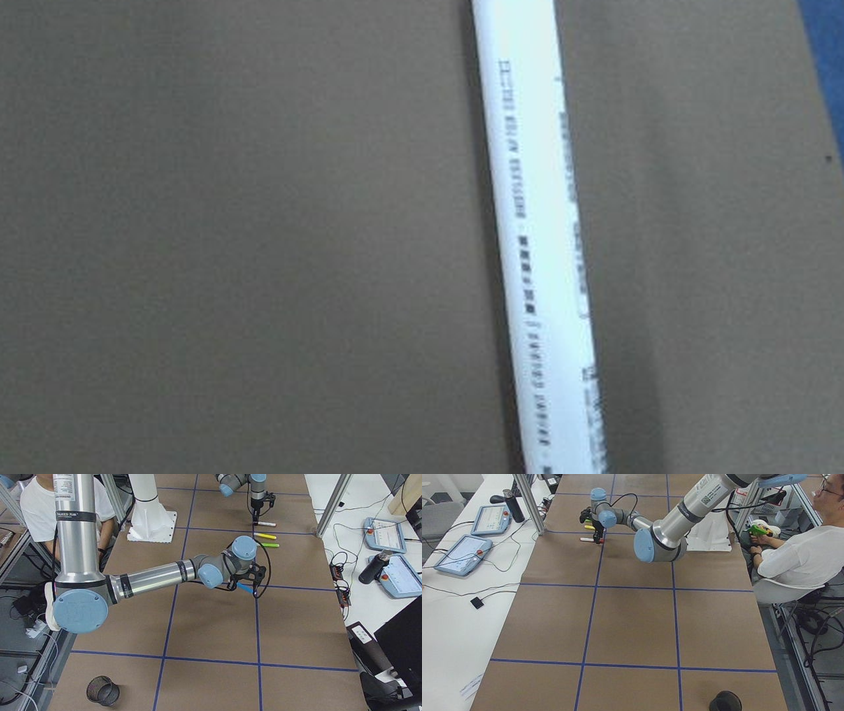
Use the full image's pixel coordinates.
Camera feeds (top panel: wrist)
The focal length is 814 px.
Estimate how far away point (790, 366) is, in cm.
15.2
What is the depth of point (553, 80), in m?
0.14
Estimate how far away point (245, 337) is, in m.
0.15
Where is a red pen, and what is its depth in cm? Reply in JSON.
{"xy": [541, 283], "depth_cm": 13.8}
